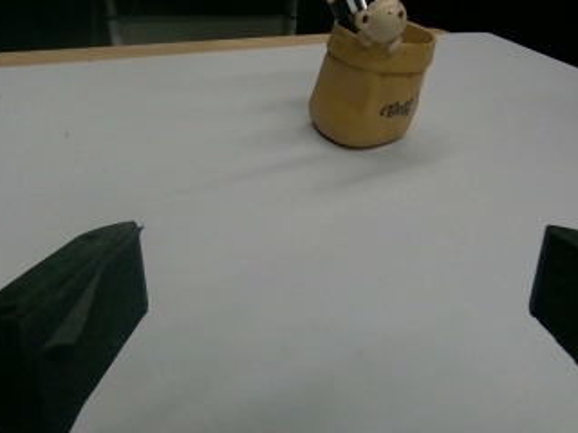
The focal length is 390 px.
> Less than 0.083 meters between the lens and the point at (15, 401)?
Yes.
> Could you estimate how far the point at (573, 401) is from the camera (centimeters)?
15.8 centimeters.
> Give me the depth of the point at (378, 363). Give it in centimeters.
16.3 centimeters.
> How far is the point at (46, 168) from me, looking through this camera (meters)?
0.240 meters.
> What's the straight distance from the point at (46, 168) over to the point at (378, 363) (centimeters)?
22.0 centimeters.
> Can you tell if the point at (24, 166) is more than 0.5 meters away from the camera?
No.
